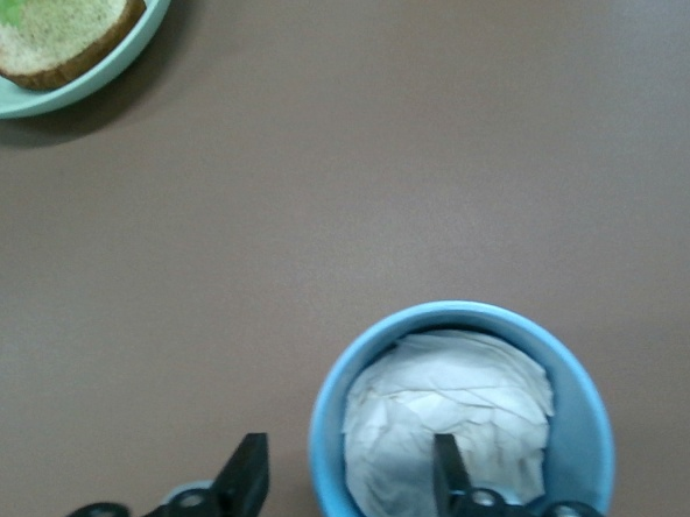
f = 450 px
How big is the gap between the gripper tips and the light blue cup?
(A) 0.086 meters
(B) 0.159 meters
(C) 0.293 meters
A
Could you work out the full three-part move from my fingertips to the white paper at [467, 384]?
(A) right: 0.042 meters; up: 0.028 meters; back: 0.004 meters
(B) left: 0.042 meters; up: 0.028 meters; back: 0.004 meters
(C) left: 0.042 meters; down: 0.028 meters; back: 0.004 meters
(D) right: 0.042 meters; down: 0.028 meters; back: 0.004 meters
A
